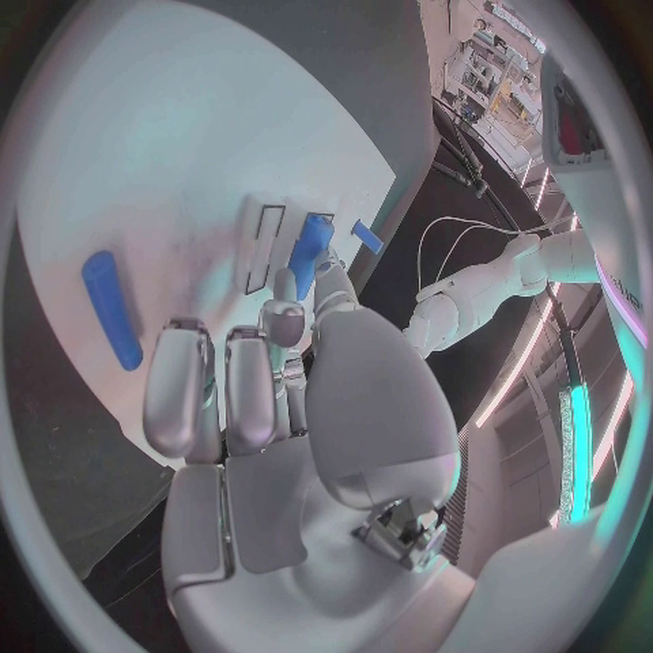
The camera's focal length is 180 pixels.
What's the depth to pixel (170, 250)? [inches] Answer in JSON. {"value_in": 2.7}
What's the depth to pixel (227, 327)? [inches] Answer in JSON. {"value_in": 5.7}
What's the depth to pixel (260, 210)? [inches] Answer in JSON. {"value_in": 3.6}
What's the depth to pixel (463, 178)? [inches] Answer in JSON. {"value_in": 17.7}
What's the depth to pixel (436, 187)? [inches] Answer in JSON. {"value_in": 20.5}
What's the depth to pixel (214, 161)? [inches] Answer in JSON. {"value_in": 2.5}
